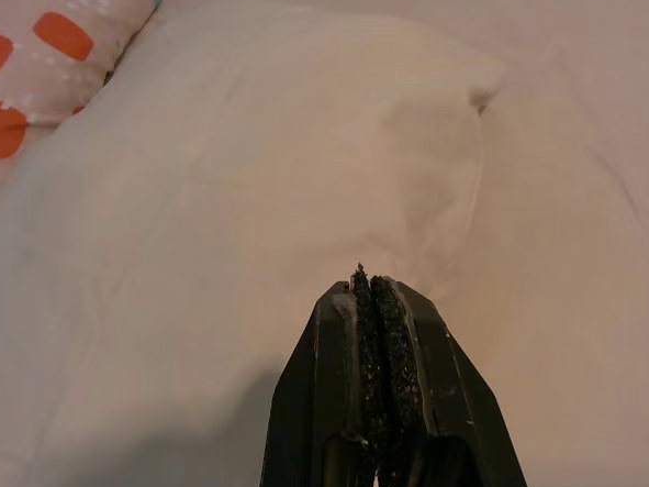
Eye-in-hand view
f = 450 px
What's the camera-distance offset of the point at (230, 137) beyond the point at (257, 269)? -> 5.0 cm.
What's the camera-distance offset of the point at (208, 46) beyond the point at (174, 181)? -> 8.3 cm.
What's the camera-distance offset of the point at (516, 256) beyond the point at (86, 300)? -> 19.0 cm.
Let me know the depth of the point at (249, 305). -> 22.5 cm.
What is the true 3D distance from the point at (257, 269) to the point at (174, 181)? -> 8.1 cm.
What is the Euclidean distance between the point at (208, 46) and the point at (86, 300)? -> 22.1 cm.
